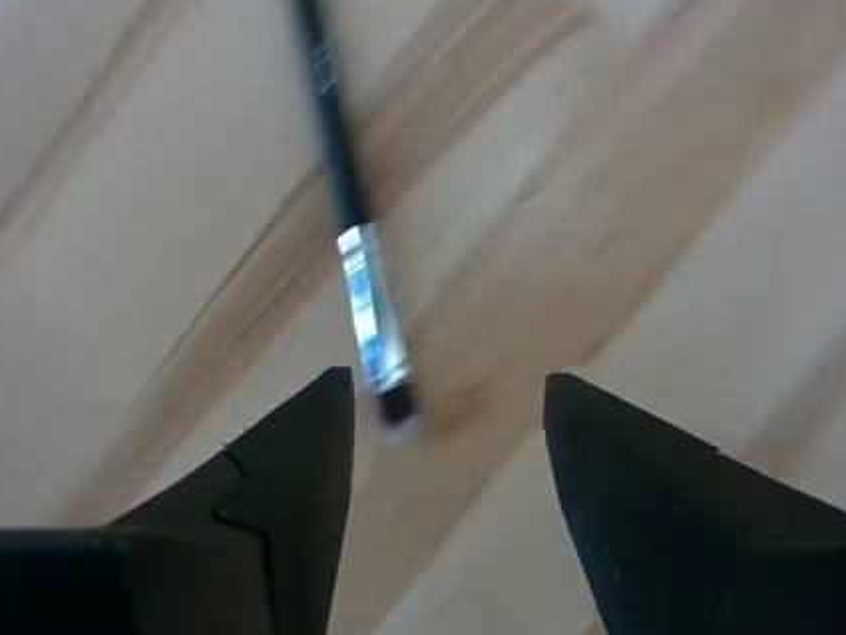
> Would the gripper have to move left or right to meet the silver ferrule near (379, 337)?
left
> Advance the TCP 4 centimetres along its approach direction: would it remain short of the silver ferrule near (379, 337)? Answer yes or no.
yes
